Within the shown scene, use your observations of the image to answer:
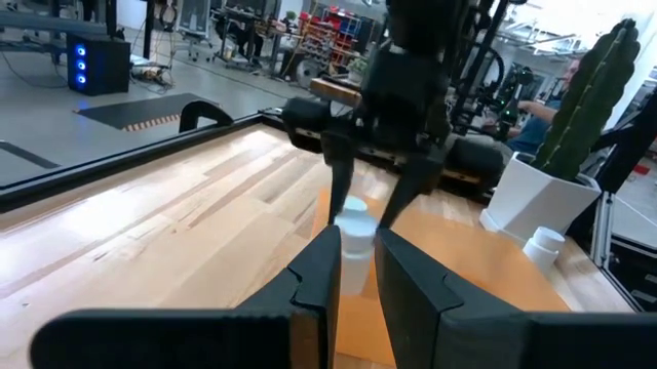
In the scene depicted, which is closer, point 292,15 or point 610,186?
point 610,186

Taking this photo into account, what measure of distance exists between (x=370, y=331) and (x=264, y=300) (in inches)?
10.57

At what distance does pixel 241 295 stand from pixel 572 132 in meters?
0.512

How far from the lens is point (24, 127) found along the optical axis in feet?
7.301

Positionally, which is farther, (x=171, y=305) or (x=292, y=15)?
(x=292, y=15)

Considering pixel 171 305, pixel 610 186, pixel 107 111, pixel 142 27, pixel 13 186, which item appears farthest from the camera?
pixel 142 27

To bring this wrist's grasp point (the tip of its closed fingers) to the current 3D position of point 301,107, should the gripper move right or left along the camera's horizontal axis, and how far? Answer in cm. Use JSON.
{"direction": "left", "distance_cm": 3.6}

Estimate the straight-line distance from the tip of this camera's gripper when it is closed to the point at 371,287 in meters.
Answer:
0.269

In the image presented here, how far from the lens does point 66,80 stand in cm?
329.0

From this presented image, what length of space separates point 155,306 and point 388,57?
0.265m

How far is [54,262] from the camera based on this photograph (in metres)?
0.274

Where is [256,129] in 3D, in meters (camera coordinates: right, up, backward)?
(-0.169, 0.131, -0.750)

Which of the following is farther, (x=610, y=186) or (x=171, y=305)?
(x=610, y=186)

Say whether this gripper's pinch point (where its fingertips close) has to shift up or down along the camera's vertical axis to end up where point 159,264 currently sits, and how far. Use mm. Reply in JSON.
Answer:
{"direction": "down", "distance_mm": 52}

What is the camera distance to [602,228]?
62.7 centimetres

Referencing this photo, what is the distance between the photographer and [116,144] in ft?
7.812

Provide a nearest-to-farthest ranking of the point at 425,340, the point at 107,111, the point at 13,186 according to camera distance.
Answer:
the point at 425,340
the point at 13,186
the point at 107,111

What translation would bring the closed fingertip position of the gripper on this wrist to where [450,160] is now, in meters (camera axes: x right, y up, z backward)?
(0.087, 0.041, -0.161)

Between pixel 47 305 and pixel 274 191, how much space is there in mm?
304

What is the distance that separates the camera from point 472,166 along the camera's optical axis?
0.264 meters

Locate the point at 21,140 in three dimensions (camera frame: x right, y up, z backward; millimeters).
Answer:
(-1954, 295, -2073)

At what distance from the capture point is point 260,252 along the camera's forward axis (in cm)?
36.3

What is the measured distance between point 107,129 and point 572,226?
2.976 metres

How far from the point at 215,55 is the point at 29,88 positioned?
241.2cm

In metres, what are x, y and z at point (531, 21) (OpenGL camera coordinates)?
(2.087, 1.740, -3.429)

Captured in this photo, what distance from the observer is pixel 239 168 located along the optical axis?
0.539 metres

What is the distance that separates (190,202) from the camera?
411 millimetres
